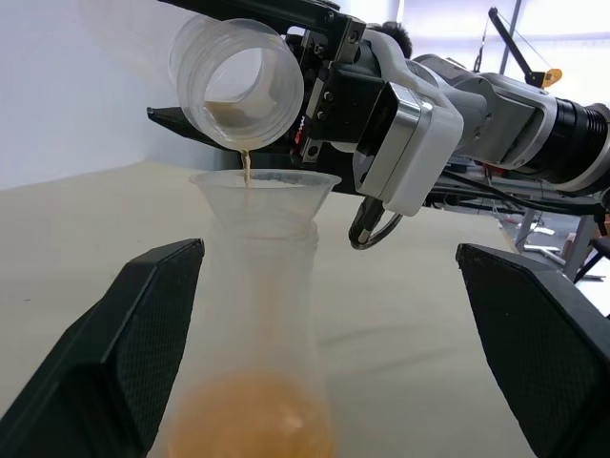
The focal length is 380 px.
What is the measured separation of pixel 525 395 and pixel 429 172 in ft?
0.340

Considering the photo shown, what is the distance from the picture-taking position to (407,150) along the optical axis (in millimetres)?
153

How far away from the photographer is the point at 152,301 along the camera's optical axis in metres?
0.068

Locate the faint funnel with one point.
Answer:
(266, 187)

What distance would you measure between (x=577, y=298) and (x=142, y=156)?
0.826m

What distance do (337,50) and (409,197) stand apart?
0.230ft

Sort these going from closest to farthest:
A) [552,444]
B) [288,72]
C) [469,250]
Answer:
1. [552,444]
2. [469,250]
3. [288,72]

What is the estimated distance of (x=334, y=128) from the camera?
0.163 meters

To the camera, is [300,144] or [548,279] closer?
[548,279]

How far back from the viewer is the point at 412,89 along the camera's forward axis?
0.532 ft

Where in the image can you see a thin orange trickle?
(247, 168)

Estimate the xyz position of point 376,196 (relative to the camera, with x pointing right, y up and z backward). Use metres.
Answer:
(0.032, 0.016, -0.169)

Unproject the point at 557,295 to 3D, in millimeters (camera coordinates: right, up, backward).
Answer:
(45, -12, -67)

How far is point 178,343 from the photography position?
81 millimetres

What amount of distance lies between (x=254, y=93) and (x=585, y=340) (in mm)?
160

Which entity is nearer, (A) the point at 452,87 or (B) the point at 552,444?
(B) the point at 552,444

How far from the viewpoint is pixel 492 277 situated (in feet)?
0.278

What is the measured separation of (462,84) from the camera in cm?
24.3

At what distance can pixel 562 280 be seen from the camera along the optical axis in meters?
0.071
